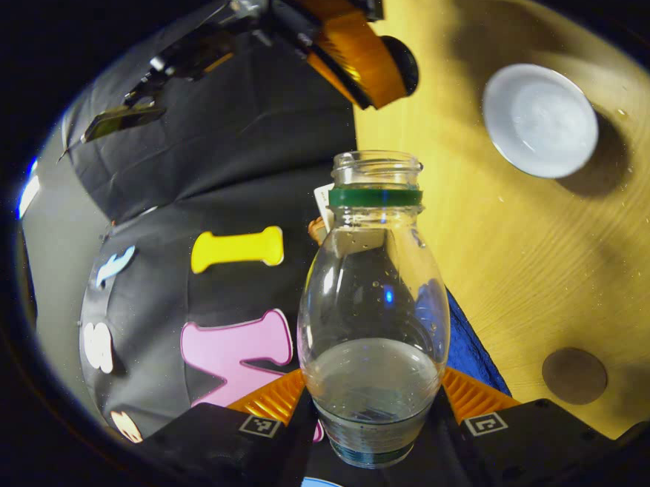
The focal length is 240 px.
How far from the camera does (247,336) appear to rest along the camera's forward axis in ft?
1.506

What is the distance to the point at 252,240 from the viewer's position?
0.656m

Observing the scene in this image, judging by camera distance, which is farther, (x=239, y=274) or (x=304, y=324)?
(x=239, y=274)

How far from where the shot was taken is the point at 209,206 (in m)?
0.671

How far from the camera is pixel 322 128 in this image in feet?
2.361

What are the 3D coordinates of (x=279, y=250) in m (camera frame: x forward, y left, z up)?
(0.651, 0.128, -0.021)

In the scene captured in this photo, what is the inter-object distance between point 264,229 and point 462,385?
2.132 feet

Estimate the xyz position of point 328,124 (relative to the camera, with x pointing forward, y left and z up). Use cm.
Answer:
(72.3, 0.5, 46.2)

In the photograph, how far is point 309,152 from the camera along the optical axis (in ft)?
2.319

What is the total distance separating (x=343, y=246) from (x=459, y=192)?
10.00 inches

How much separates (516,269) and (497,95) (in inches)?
7.83

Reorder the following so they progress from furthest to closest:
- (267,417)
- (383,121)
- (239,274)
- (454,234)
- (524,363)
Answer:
(239,274)
(383,121)
(454,234)
(524,363)
(267,417)

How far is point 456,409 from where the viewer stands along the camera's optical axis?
6.3 centimetres

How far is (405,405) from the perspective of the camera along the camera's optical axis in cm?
7.0

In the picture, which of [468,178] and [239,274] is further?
[239,274]

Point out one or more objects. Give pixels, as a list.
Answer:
- water bottle [373, 310]
- round brown coaster [574, 375]

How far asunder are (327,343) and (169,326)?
622 millimetres

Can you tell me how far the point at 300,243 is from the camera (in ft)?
2.219
